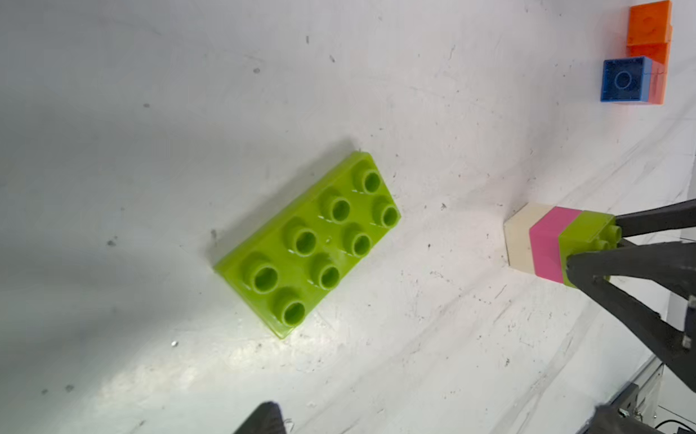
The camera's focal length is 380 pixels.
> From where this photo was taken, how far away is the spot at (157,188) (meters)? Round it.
roughly 0.12 m
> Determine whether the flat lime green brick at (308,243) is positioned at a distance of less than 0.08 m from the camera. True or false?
false
